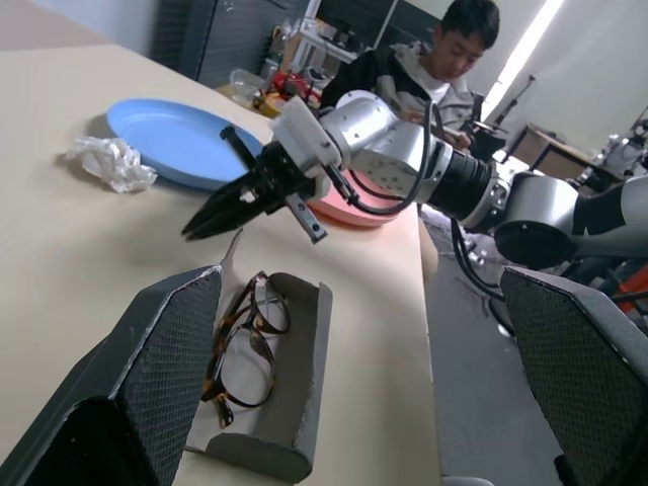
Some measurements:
range to the point at (582, 336)	0.071 meters
viewer distance to the point at (516, 252)	0.370 meters
the point at (200, 232) z-depth	0.311 meters
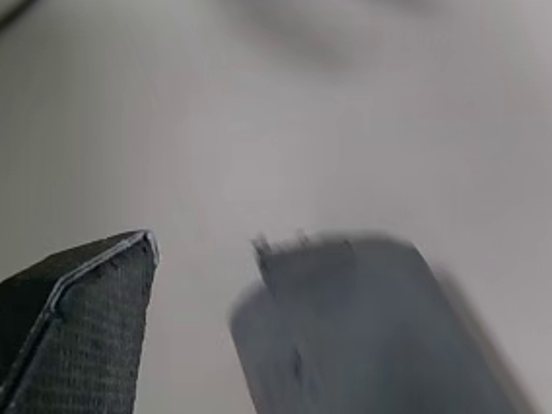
range to the point at (121, 327)	0.090 meters
viewer distance to the point at (142, 205)	0.284 meters
the point at (304, 261) z-depth	0.212 meters
